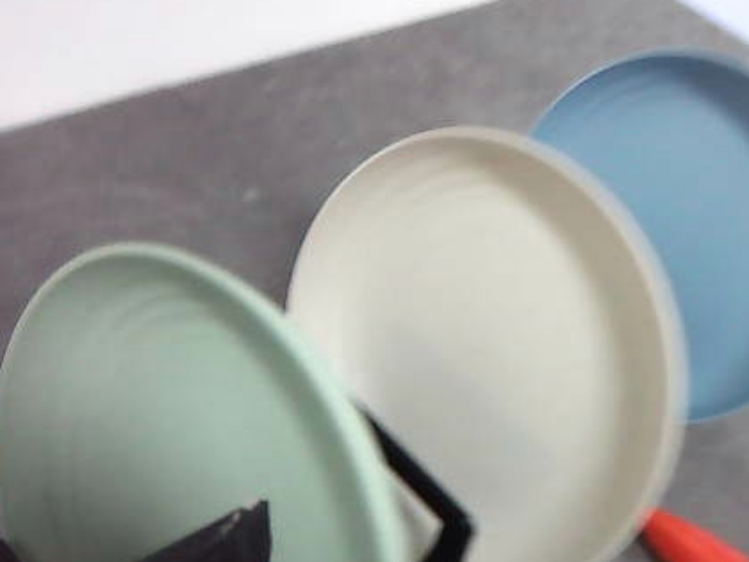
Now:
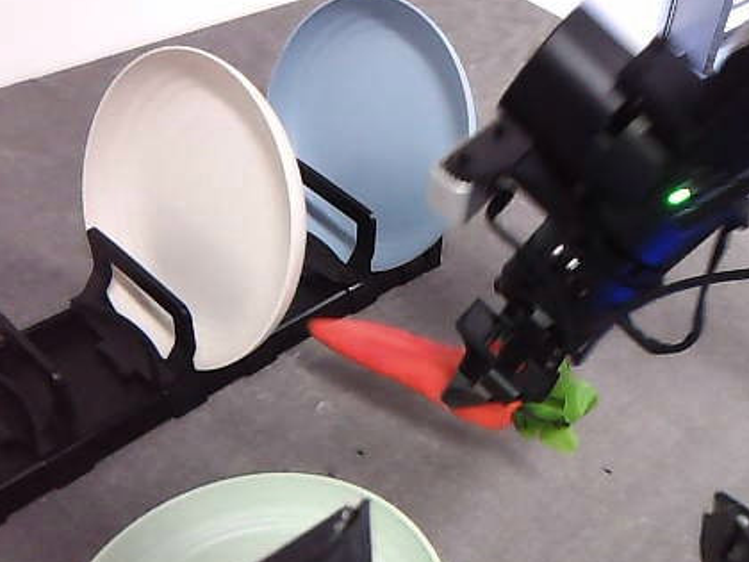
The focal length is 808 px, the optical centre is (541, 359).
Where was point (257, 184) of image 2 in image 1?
[587, 337]
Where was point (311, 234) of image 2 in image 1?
hidden
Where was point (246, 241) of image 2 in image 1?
[553, 412]
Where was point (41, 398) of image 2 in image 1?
out of view
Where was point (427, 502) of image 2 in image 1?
out of view
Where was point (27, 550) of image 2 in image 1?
out of view
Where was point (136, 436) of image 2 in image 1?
out of view
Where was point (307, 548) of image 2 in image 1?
on the gripper
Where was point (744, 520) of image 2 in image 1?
on the gripper
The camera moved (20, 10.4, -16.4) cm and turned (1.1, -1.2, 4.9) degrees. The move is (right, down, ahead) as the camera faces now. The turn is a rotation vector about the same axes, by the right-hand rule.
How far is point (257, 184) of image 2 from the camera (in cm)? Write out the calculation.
In image 1: (587, 337)
Lens distortion: small
With the camera's turn undone = (587, 337) rotated by (-1.1, 1.2, -4.9) degrees = (603, 348)
Shift in x = 603 - 257 = 346 px
Pixels from centre = 603 - 541 = 62 px
Depth = (focal length * move right - pixels from centre * move ahead) / shift = (808 * 20 - 62 * (-16.4)) / 346 = (16160 - (-1016.8)) / 346 = 17176.8 / 346 = 49.6 cm
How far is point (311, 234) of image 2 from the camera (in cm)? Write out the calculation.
In image 1: hidden, so can't triangulate
Estimated depth: about 62.5 cm
